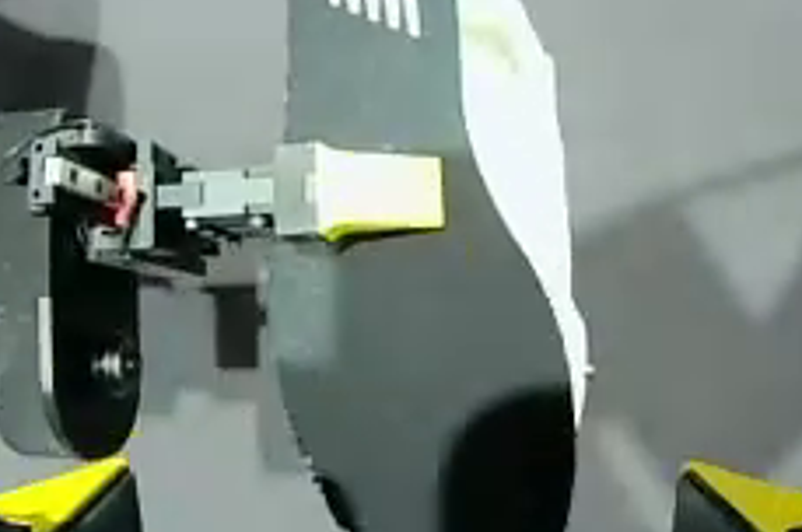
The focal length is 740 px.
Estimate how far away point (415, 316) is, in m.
0.224
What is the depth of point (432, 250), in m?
0.227
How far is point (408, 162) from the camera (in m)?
0.227
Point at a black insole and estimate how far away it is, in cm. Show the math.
Location: (415, 344)
Edge pixels: (272, 277), (499, 216)
Span in the image = √((499 - 272)² + (277 - 216)²) = 235 px
Actual span ≈ 7.3 cm
Distance = focal length × actual span / span in the image = 740 × 7.3 / 235 = 23.0 cm
